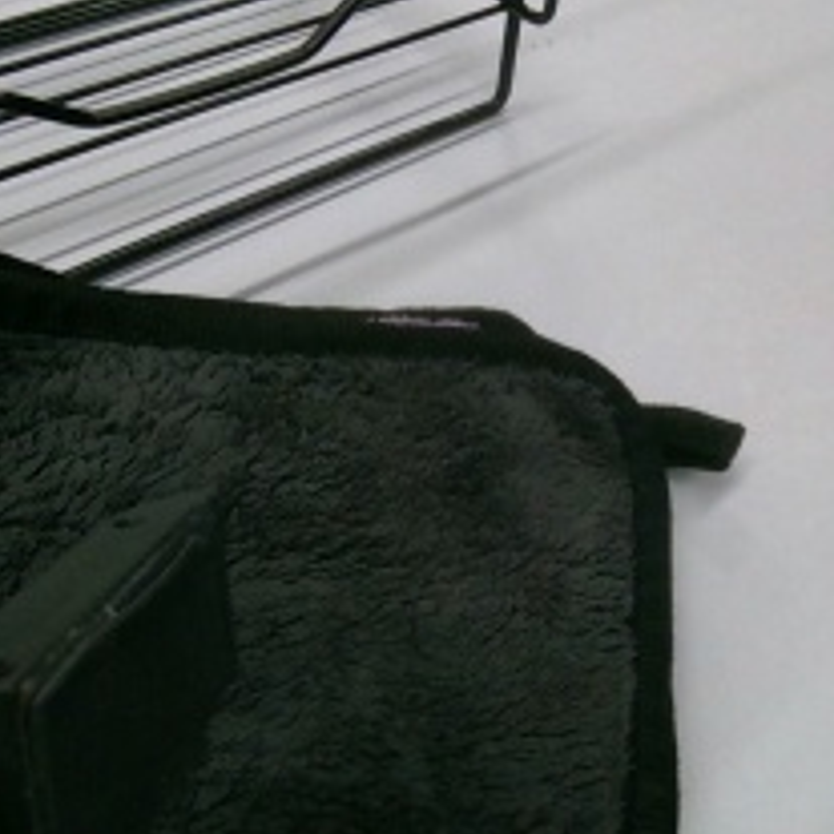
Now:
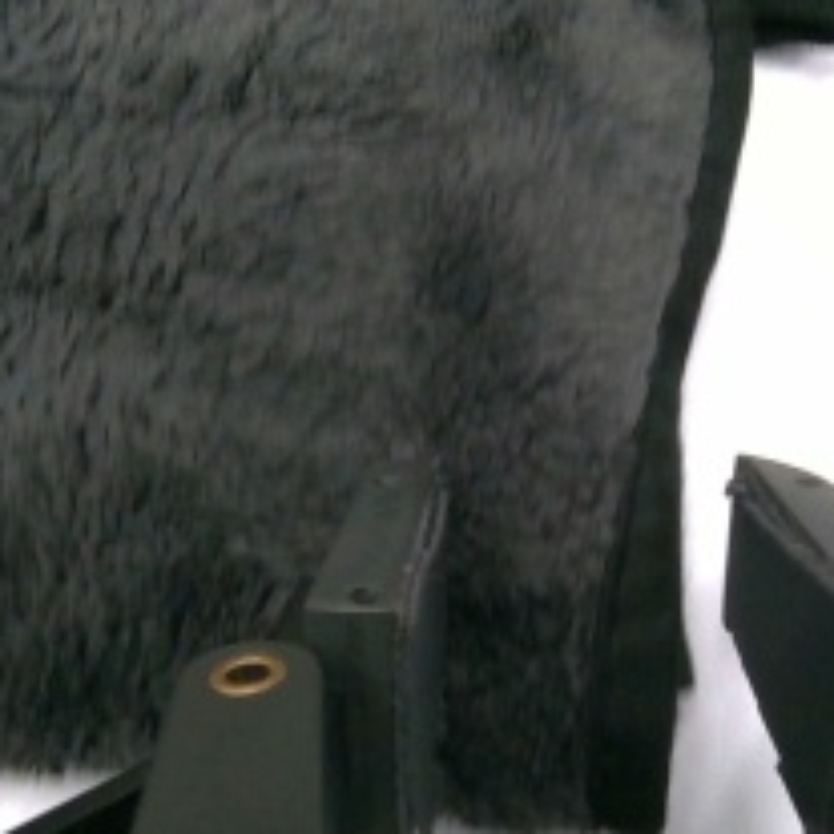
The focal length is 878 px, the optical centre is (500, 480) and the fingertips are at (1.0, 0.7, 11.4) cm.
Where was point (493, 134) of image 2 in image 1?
[452, 565]
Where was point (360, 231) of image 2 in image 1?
[328, 660]
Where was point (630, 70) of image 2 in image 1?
[565, 509]
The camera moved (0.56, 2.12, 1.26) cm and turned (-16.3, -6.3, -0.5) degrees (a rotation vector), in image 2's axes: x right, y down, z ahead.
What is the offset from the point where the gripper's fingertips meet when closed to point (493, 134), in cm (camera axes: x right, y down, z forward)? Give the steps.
Match in image 1: (452, 565)
Lens distortion: small
With the camera's turn undone = (452, 565) rotated by (16.3, 6.3, 0.5) degrees = (550, 313)
Parallax in y = 313 - 134 = 179 px
Pixels from centre = 313 - 480 = -167 px
Depth = (focal length * move down - pixels from centre * move ahead) / parallax = (878 * 2.12 - (-167) * 1.26) / 179 = (1861.36 - (-210.42)) / 179 = 2071.78 / 179 = 11.6 cm
Right of the camera = (x - centre x) * depth / focal length = (493 - 500) * 11.6 / 878 = -0.1 cm
Down from the camera = (y - centre y) * depth / focal length = (134 - 480) * 11.6 / 878 = -4.6 cm
From the fingertips = (right, down, depth) - fingertips = (-0.1, -4.6, 11.6) - (1.0, 0.7, 11.4) = (-1.1, -5.3, 0.2) cm
Between the fingers? no
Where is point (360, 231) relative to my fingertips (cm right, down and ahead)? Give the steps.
Match in image 1: (328, 660)
Lens distortion: small
With the camera's turn undone = (328, 660) rotated by (16.3, 6.3, 0.5) degrees = (429, 406)
Parallax in y = 406 - 231 = 175 px
Pixels from centre = 406 - 480 = -74 px
Depth = (focal length * move down - pixels from centre * move ahead) / parallax = (878 * 2.12 - (-74) * 1.26) / 175 = (1861.36 - (-93.24)) / 175 = 1954.6 / 175 = 11.2 cm
Right of the camera = (x - centre x) * depth / focal length = (360 - 500) * 11.2 / 878 = -1.8 cm
Down from the camera = (y - centre y) * depth / focal length = (231 - 480) * 11.2 / 878 = -3.2 cm
From the fingertips = (right, down, depth) - fingertips = (-1.8, -3.2, 11.2) - (1.0, 0.7, 11.4) = (-2.8, -3.9, -0.2) cm
Between the fingers? no
